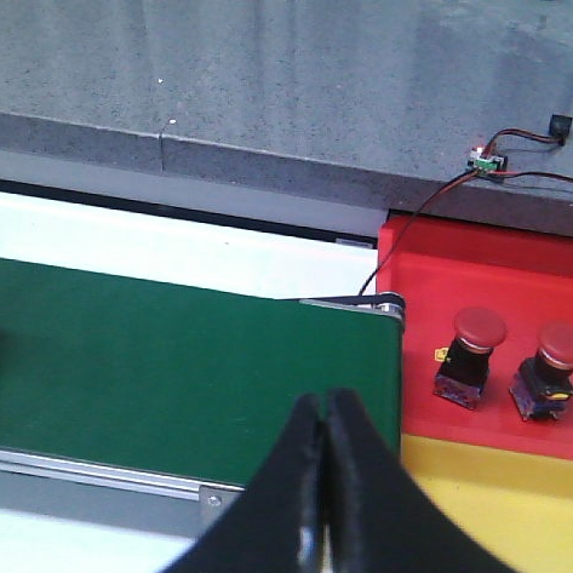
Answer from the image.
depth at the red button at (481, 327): 17 inches
